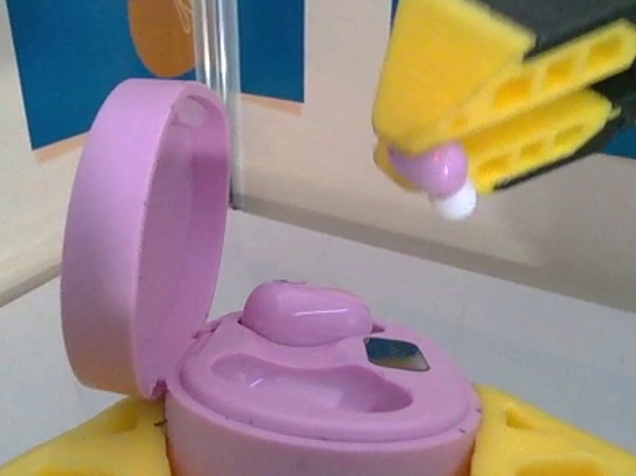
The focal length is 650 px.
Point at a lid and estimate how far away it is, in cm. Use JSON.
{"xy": [134, 193], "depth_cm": 6.3}
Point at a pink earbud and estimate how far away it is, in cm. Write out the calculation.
Pixel: (290, 313)
Endpoints: (243, 308), (372, 323)
Span in pixels = sqrt((372 - 243)^2 + (323 - 308)^2) = 130 px
True span: about 1.9 cm
Depth = focal length * true span / span in pixels = 650 * 1.9 / 130 = 9.5 cm
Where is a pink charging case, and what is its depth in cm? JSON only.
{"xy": [322, 422], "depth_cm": 6.4}
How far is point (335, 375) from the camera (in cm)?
8.0
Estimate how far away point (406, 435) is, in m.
0.065
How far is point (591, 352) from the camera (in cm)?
54.6
